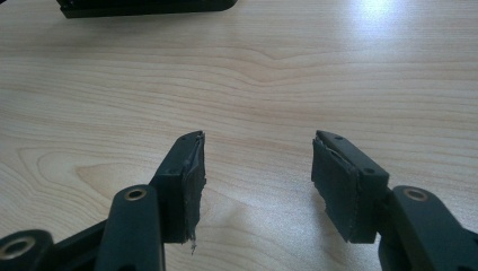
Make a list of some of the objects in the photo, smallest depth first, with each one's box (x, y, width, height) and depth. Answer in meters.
black plastic object: [95, 185, 70, 86], 0.063 m
black plastic object: [311, 131, 78, 112], 0.089 m

